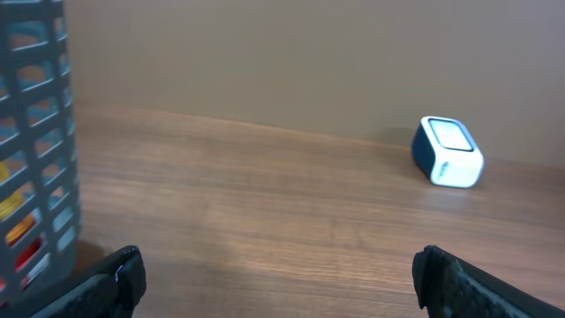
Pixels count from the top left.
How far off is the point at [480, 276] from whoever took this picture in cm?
7.1

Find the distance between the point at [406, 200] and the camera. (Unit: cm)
45.7

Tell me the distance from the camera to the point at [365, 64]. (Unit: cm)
55.7

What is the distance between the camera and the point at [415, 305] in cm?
29.2

